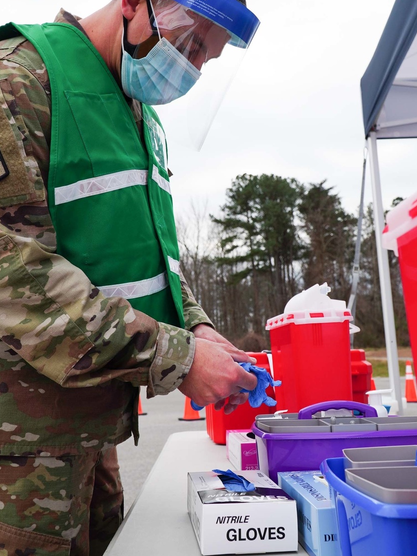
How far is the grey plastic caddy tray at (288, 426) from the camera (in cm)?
130.1
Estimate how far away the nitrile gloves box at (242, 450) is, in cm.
154.0
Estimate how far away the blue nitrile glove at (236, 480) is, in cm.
112.1
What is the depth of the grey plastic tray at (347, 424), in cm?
128.2
